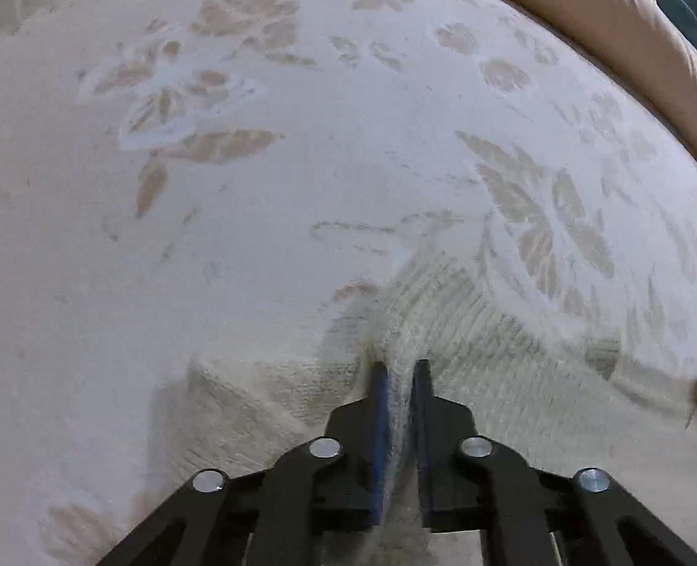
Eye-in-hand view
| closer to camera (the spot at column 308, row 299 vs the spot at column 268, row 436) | the spot at column 268, row 436 |
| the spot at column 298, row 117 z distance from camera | 0.19 m |
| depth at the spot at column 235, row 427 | 0.12 m |
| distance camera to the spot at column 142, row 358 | 0.12 m |
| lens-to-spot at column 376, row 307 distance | 0.16 m |
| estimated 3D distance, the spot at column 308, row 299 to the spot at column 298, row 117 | 0.10 m |
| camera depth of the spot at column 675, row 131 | 0.51 m |
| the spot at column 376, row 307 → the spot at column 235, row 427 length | 0.07 m |
